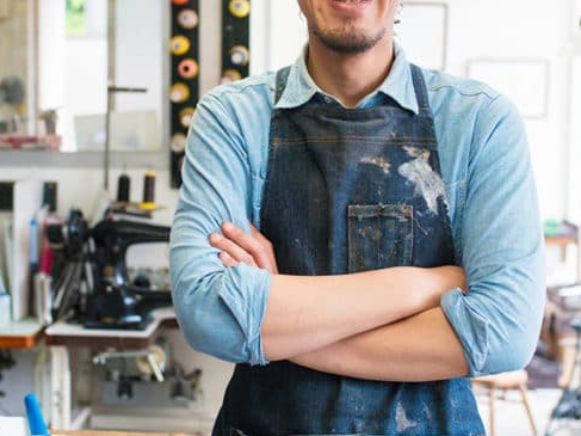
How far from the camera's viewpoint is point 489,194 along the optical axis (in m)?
1.35

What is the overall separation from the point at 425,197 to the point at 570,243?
5.76 metres

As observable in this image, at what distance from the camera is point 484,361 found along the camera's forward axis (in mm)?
1315

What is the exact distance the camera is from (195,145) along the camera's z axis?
1.39m

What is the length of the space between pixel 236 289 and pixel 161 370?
3.09 metres

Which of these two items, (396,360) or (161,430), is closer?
(396,360)

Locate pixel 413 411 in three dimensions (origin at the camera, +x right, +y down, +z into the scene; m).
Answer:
(0.17, 0.26, 1.35)

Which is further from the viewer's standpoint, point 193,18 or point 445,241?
point 193,18

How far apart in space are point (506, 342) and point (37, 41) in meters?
3.49

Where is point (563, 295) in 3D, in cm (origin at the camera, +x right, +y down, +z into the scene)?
(169, 48, 618)

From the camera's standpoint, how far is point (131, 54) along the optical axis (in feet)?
14.1

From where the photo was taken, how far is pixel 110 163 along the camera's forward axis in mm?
4354

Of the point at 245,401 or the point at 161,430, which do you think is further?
the point at 161,430

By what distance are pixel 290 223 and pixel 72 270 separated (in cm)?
286

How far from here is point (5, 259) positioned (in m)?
4.40

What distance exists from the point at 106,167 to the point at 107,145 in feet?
0.33

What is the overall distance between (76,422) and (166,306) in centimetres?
71

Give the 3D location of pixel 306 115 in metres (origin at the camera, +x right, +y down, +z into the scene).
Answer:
(0.02, -0.15, 1.40)

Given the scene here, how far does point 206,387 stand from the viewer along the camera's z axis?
14.6ft

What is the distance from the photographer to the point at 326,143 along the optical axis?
138 centimetres

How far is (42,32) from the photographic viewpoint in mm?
4339
